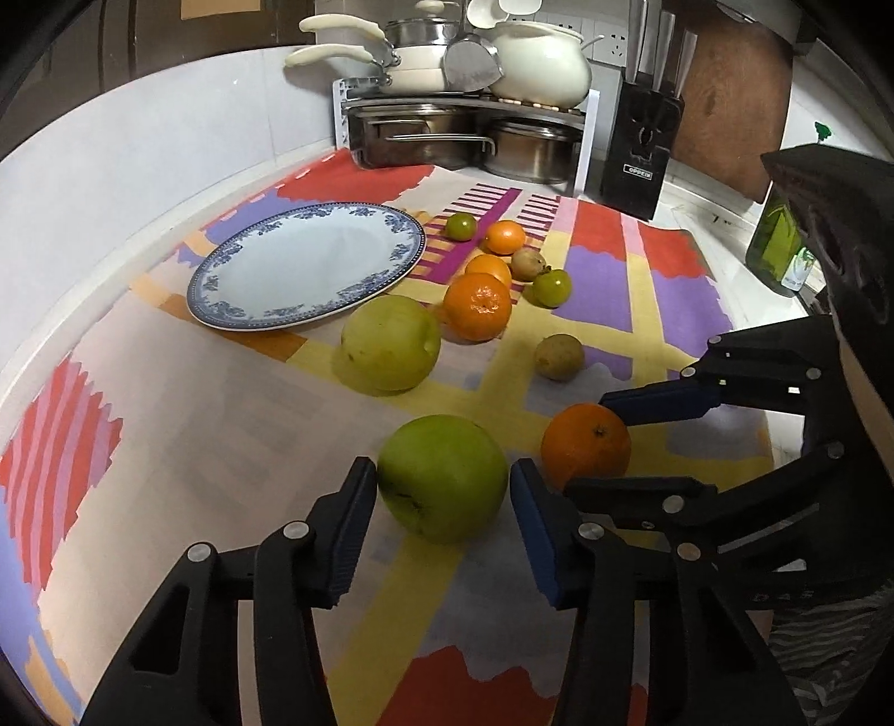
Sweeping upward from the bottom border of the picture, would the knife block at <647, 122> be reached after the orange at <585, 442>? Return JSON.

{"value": "yes"}

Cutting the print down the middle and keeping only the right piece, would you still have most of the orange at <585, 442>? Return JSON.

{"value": "yes"}

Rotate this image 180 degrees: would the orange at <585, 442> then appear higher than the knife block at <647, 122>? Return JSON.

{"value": "yes"}

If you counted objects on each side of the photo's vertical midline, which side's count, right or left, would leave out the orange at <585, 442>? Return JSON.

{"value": "left"}

